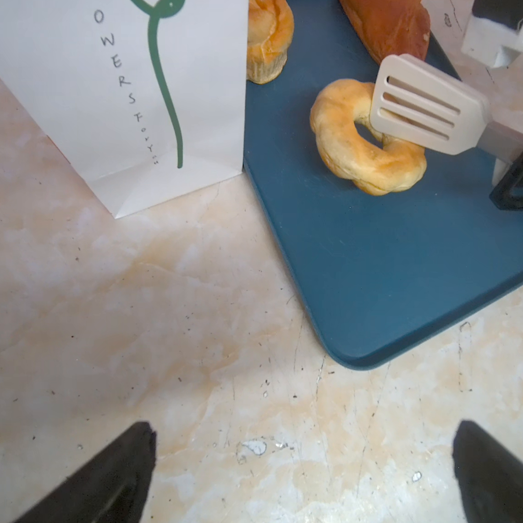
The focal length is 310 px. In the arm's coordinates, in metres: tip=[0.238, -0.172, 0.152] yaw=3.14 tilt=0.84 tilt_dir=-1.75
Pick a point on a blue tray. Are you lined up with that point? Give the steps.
Blue tray: at (381, 260)
Going straight down, the gripper lands at: (262, 410)
Error right in the image ~ 0.101 m
Error up in the image ~ 0.114 m
Image right, in the arm's axes = (cos(yaw), sin(yaw)) = (cos(3.14), sin(3.14)) = (-1.000, 0.002)
Image up, in the arm's axes = (-sin(yaw), cos(yaw)) = (-0.002, -1.000)
Move = error right * image right + error up * image up = 0.101 * (-1.000, 0.002) + 0.114 * (-0.002, -1.000) = (-0.101, -0.114) m
Goal = tip + move = (0.238, -0.172) + (-0.101, -0.114) = (0.137, -0.286) m
Length of the move = sqrt((-0.101)**2 + (-0.114)**2) = 0.152 m
Lined up (within 0.02 m)? 0.152 >= 0.02, so no
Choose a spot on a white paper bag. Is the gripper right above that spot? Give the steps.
White paper bag: at (85, 88)
Going straight down, the gripper lands at: (262, 410)
Error right in the image ~ -0.098 m
Error up in the image ~ 0.139 m
Image right, in the arm's axes = (cos(yaw), sin(yaw)) = (cos(3.14), sin(3.14)) = (-1.000, 0.002)
Image up, in the arm's axes = (-sin(yaw), cos(yaw)) = (-0.002, -1.000)
Move = error right * image right + error up * image up = -0.098 * (-1.000, 0.002) + 0.139 * (-0.002, -1.000) = (0.098, -0.139) m
Goal = tip + move = (0.238, -0.172) + (0.098, -0.139) = (0.336, -0.311) m
Length of the move = sqrt(0.098**2 + (-0.139)**2) = 0.170 m
Lined up (within 0.02 m)? 0.170 >= 0.02, so no
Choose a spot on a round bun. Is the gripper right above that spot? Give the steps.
Round bun: at (269, 35)
Going straight down, the gripper lands at: (262, 410)
Error right in the image ~ -0.009 m, after correcting for the viewing angle (in raw pixels, the point is right of the landing spot)
Error up in the image ~ 0.285 m
Image right, in the arm's axes = (cos(yaw), sin(yaw)) = (cos(3.14), sin(3.14)) = (-1.000, 0.002)
Image up, in the arm's axes = (-sin(yaw), cos(yaw)) = (-0.002, -1.000)
Move = error right * image right + error up * image up = -0.009 * (-1.000, 0.002) + 0.285 * (-0.002, -1.000) = (0.008, -0.285) m
Goal = tip + move = (0.238, -0.172) + (0.008, -0.285) = (0.246, -0.457) m
Length of the move = sqrt(0.008**2 + (-0.285)**2) = 0.285 m
Lined up (within 0.02 m)? 0.285 >= 0.02, so no
